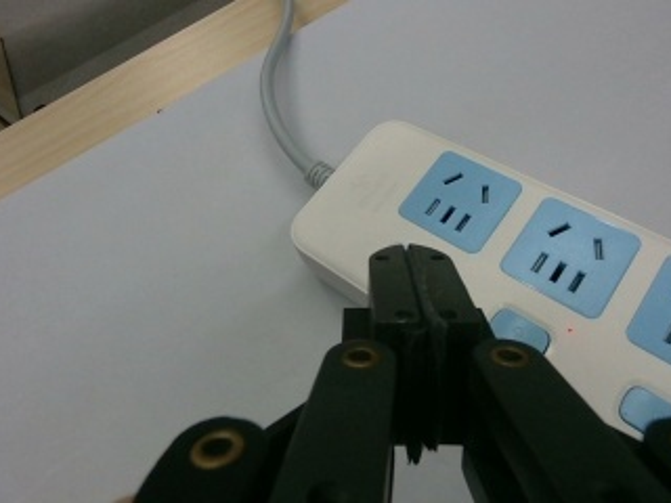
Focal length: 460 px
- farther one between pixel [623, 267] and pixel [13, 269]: pixel [13, 269]
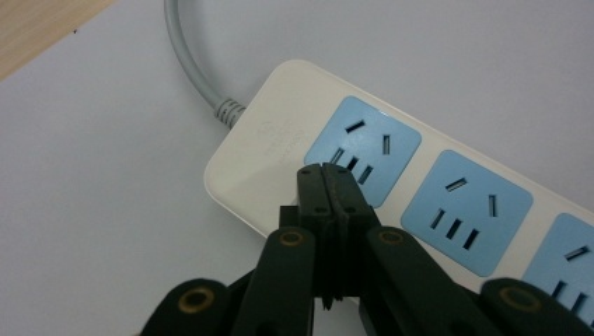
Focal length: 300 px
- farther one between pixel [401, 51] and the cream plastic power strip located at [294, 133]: pixel [401, 51]
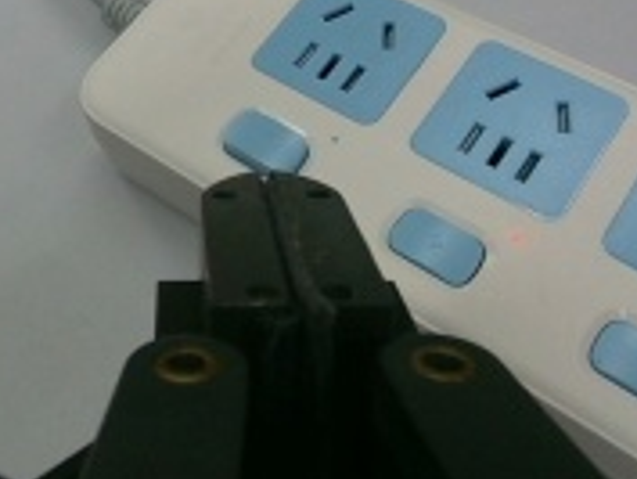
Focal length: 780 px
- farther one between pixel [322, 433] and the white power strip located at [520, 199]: the white power strip located at [520, 199]
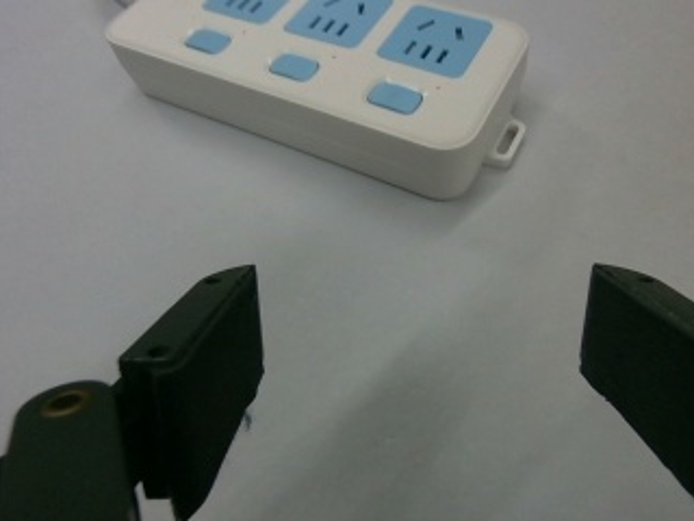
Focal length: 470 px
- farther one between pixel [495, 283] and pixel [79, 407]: pixel [495, 283]
